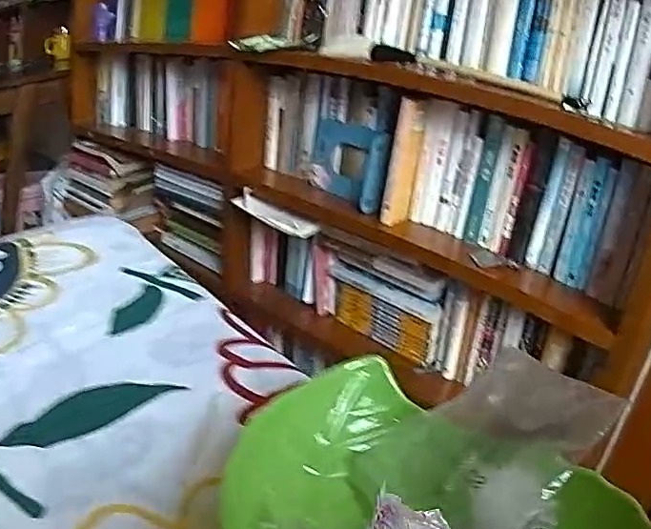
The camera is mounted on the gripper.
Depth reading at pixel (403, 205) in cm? 93.9
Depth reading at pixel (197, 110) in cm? 131.3
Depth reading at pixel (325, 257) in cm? 112.1
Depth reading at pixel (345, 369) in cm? 28.0
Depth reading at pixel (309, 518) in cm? 23.1
